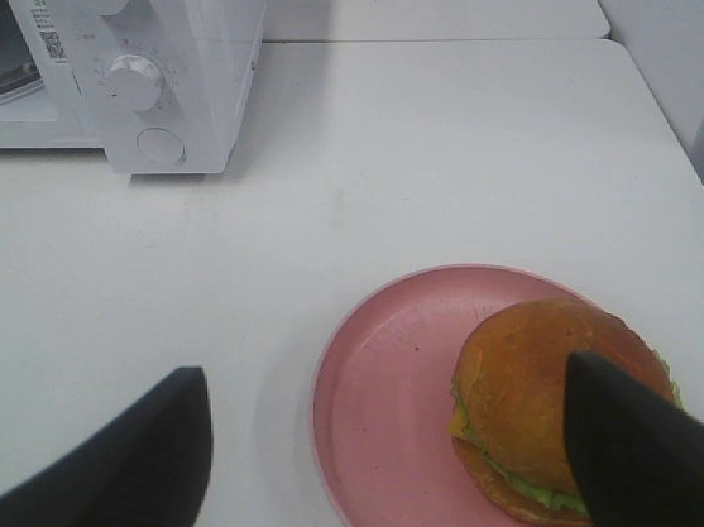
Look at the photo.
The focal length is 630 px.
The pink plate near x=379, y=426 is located 0.275 meters from the end effector's fingertips.
